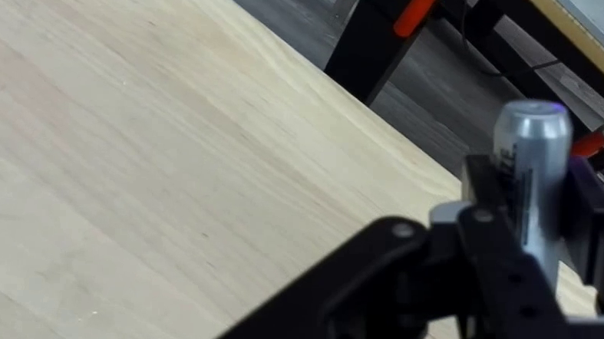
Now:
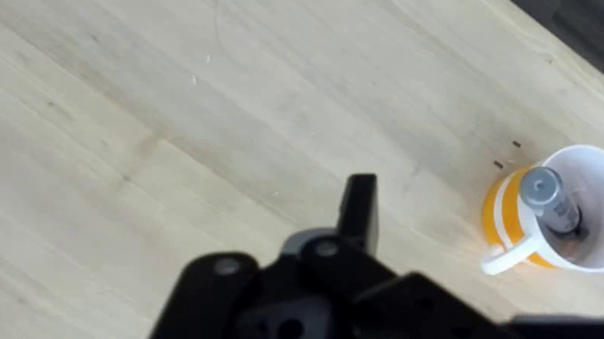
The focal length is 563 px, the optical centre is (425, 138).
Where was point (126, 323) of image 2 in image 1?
out of view
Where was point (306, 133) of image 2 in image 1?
[85, 312]
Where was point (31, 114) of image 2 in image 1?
out of view
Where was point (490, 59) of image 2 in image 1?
[370, 202]
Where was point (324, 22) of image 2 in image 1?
[140, 151]
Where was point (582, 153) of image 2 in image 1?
hidden
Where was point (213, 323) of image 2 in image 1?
on the gripper
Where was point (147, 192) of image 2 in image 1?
out of view
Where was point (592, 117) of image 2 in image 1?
hidden
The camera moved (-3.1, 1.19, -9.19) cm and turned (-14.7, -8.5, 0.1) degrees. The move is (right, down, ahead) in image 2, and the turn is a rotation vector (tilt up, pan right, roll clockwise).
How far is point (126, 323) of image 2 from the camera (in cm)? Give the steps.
Match in image 1: out of view, so can't triangulate
Depth by eye ≈ 31.2 cm
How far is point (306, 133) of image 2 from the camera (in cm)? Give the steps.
Match in image 1: (85, 312)
Lens distortion: small
With the camera's turn undone = (85, 312) rotated by (14.7, 8.5, -0.1) degrees = (202, 156)
Parallax in x = 202 - 306 = -104 px
Pixels from centre = 202 - 425 = -223 px
Depth = (focal length × move right - pixels from centre × move ahead) / parallax = (563 × (-3.1) - (-223) × (-9.19)) / (-104) = (-1745.3 - 2049.37) / (-104) = -3794.67 / (-104) = 36.5 cm
